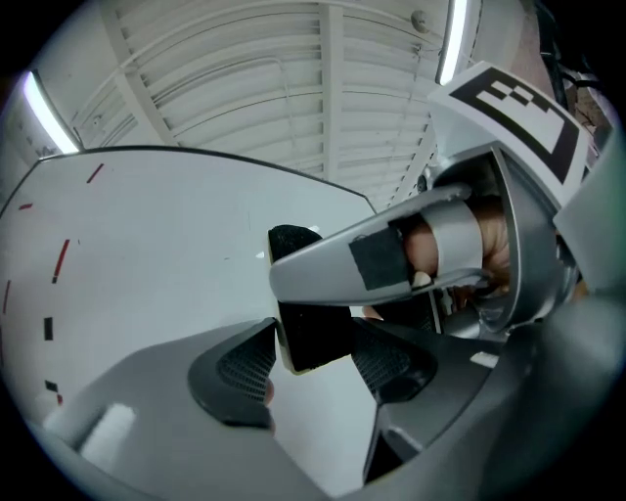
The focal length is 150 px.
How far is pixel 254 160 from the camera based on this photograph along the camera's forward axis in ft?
1.15

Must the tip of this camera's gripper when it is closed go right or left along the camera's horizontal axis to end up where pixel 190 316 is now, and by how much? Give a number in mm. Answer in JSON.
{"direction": "left", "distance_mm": 148}

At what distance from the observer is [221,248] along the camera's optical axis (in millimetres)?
195

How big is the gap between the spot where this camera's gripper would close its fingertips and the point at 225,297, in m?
0.13

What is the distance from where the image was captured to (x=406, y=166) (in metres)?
2.13

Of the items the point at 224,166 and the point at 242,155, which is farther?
the point at 242,155

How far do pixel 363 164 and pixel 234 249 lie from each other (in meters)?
2.29

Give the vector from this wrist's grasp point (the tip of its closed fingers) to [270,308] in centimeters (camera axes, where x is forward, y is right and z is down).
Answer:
(7.7, -6.5, 2.8)

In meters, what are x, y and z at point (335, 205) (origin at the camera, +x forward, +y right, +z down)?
(0.426, 0.065, -0.126)

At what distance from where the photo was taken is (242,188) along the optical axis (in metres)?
0.28

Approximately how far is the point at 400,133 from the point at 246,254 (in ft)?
8.02

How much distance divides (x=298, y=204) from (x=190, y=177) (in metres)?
0.24

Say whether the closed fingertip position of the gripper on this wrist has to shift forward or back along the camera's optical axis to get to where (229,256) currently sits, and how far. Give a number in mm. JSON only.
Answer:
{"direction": "forward", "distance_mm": 85}

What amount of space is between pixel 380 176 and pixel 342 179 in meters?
0.70

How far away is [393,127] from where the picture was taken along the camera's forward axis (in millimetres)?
1454

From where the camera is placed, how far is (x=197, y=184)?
0.22m

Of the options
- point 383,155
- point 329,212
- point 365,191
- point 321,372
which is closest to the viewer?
point 321,372

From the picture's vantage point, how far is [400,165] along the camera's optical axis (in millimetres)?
2089

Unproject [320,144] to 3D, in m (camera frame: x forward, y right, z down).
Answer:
(1.525, 0.085, -1.226)

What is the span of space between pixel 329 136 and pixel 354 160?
70.1 cm

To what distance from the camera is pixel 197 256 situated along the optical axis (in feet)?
0.56

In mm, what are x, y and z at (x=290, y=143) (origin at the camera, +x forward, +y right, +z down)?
(1418, -243, -1160)

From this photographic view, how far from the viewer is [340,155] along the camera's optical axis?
1.72 metres

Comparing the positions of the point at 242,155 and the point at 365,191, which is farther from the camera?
the point at 365,191

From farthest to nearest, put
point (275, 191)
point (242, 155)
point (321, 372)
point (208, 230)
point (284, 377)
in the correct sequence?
point (242, 155), point (275, 191), point (208, 230), point (321, 372), point (284, 377)

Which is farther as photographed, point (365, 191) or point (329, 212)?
point (365, 191)

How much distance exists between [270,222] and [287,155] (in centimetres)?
165.1
